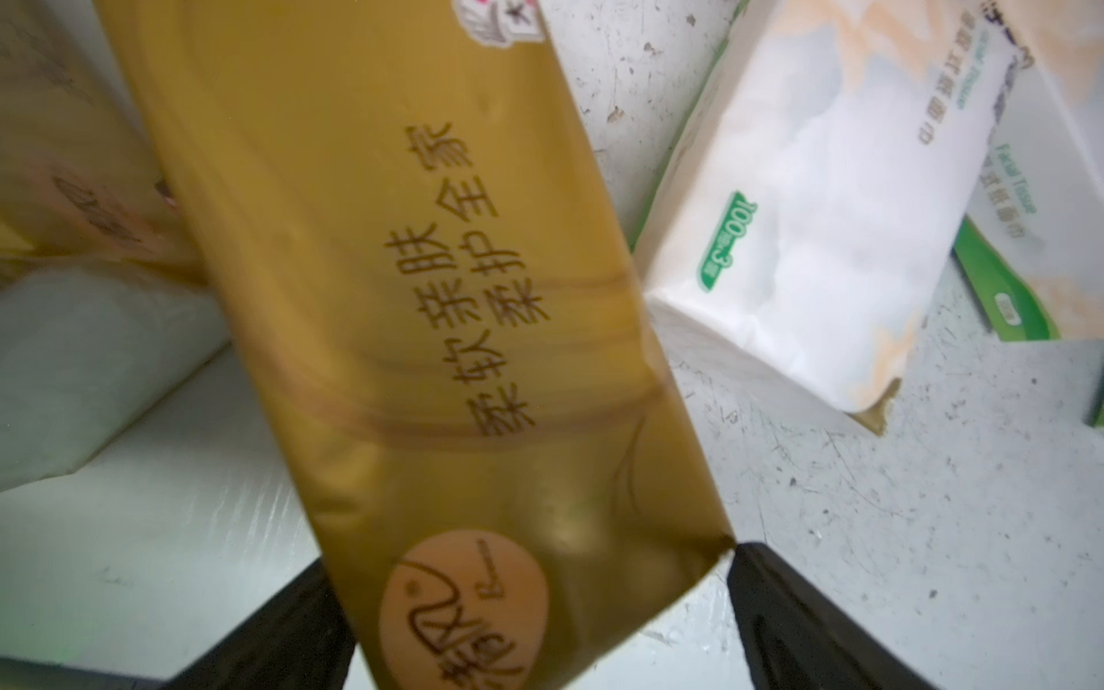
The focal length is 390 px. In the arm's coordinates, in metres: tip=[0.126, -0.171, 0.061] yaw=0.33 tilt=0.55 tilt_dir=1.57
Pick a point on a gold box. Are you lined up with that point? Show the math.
Gold box: at (418, 299)
Spot straight below the gripper: (522, 490)
Error right in the picture ≈ -0.029 m
Error up in the picture ≈ 0.057 m
Picture right, in the arm's axes = (cos(yaw), sin(yaw)) = (cos(0.33), sin(0.33)) = (0.946, 0.324)
Picture up, in the arm's axes = (-sin(yaw), cos(yaw)) = (-0.324, 0.946)
Move = error right × picture right + error up × picture up = -0.029 × (0.946, 0.324) + 0.057 × (-0.324, 0.946) = (-0.046, 0.045) m
Goal = tip + move = (0.126, -0.171) + (-0.046, 0.045) = (0.080, -0.126) m
Length of the move = √((-0.046)² + 0.045²) = 0.064 m
Lined up (within 0.02 m)? 0.064 ≥ 0.02, so no
